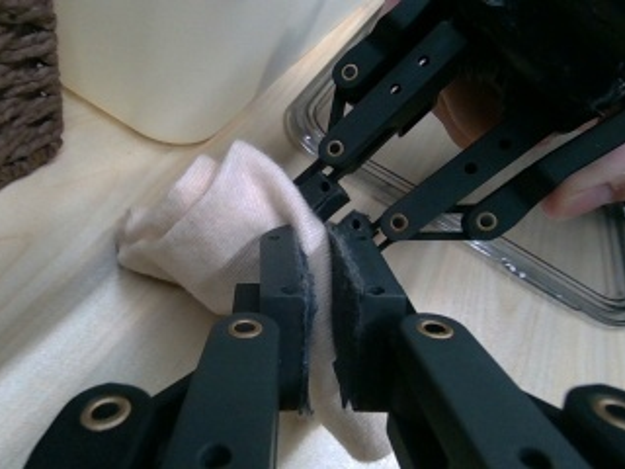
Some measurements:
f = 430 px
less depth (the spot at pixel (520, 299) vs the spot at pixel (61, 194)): the spot at pixel (61, 194)
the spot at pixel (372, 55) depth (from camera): 13 cm
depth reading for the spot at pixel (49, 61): 12 cm
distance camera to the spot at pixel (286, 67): 23 cm
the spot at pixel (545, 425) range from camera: 5 cm
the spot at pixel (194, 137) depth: 18 cm
